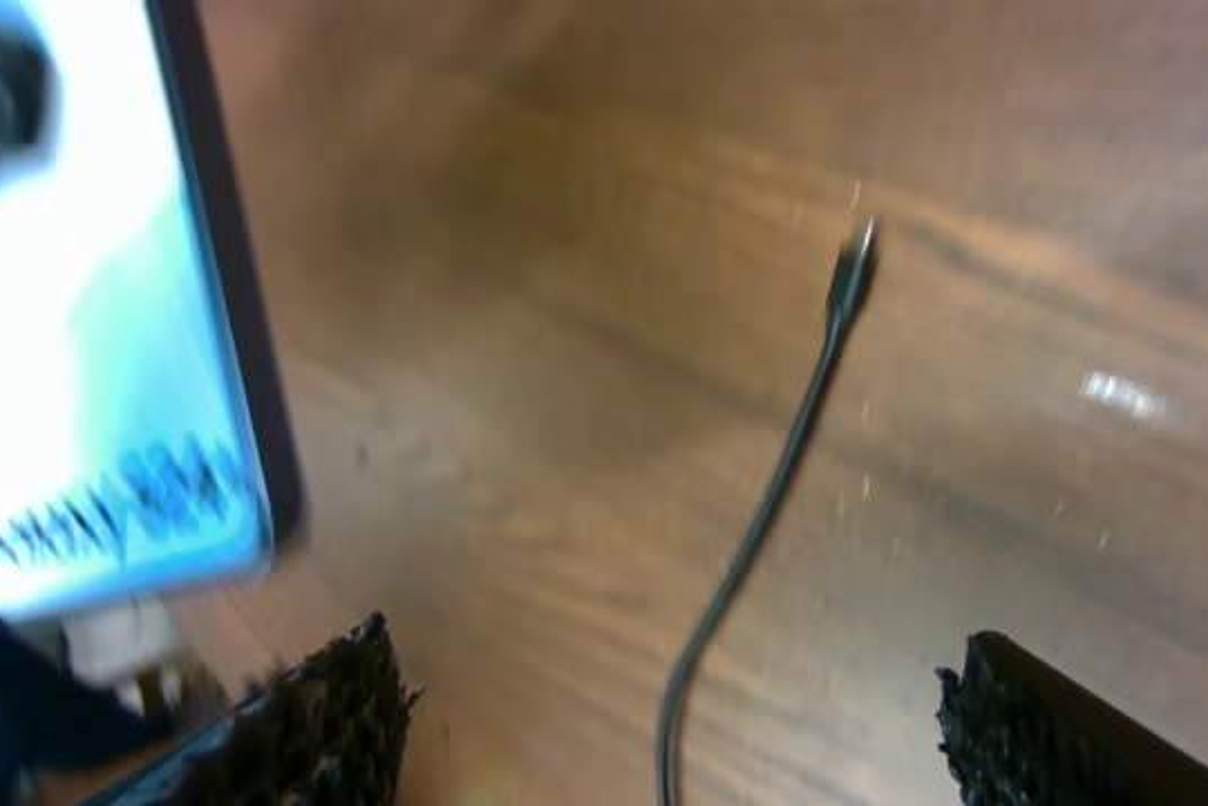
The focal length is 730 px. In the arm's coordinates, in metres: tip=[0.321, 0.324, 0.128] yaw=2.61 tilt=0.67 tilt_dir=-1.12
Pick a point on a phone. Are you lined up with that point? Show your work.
Phone: at (142, 457)
Spot straight below the gripper: (954, 495)
Offset right in the picture ≈ -0.080 m
Offset up in the picture ≈ 0.024 m
Picture right, in the arm's axes = (cos(yaw), sin(yaw)) = (cos(2.61), sin(2.61)) = (-0.862, 0.507)
Picture up, in the arm's axes = (-sin(yaw), cos(yaw)) = (-0.507, -0.862)
Move = offset right × picture right + offset up × picture up = -0.080 × (-0.862, 0.507) + 0.024 × (-0.507, -0.862) = (0.057, -0.061) m
Goal = tip + move = (0.321, 0.324) + (0.057, -0.061) = (0.378, 0.263) m
Distance to move = √(0.057² + (-0.061)²) = 0.083 m
Lined up (within 0.02 m)? 0.083 ≥ 0.02, so no
